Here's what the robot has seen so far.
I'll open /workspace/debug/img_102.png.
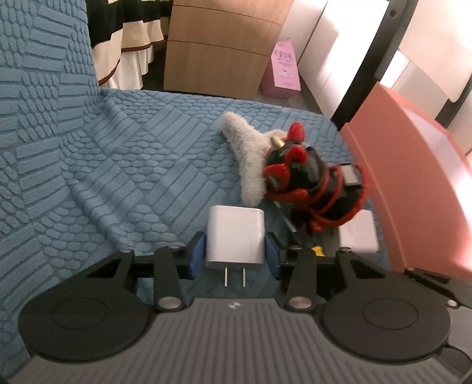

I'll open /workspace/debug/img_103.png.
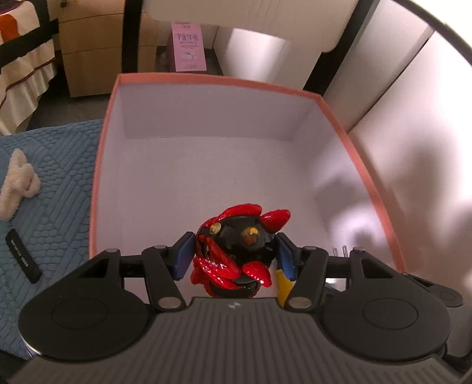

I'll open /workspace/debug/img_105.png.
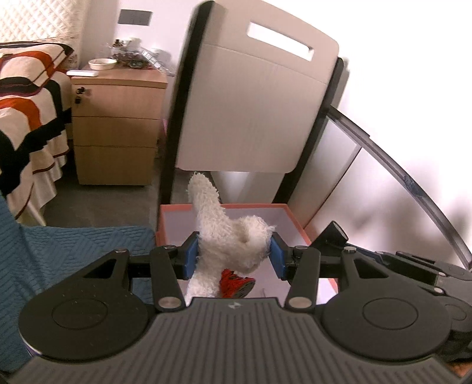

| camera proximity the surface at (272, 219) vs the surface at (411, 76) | the surface at (411, 76) |
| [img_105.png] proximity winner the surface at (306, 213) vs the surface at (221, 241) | the surface at (221, 241) |
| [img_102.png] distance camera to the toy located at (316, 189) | 18.2 cm |
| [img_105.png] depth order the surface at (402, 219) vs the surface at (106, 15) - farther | the surface at (106, 15) |
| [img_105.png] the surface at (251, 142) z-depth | 47.7 cm |
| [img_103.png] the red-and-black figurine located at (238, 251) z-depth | 12.3 cm |
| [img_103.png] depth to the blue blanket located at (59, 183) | 25.6 cm |
